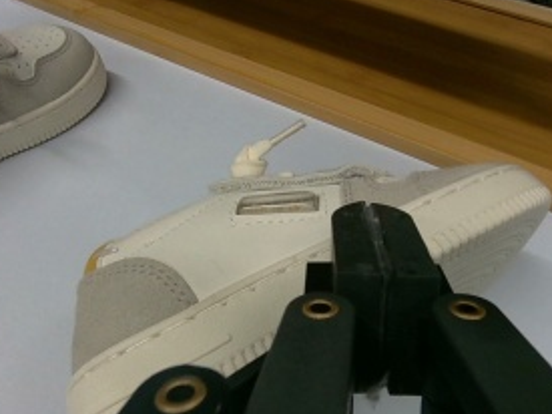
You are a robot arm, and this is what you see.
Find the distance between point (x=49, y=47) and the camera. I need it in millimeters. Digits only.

253

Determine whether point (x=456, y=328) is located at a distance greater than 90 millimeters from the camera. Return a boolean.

false

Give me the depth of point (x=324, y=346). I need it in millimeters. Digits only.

61

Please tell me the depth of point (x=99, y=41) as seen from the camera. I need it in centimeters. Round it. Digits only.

33

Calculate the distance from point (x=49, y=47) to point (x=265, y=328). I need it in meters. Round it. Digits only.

0.23

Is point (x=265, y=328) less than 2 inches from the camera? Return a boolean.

false

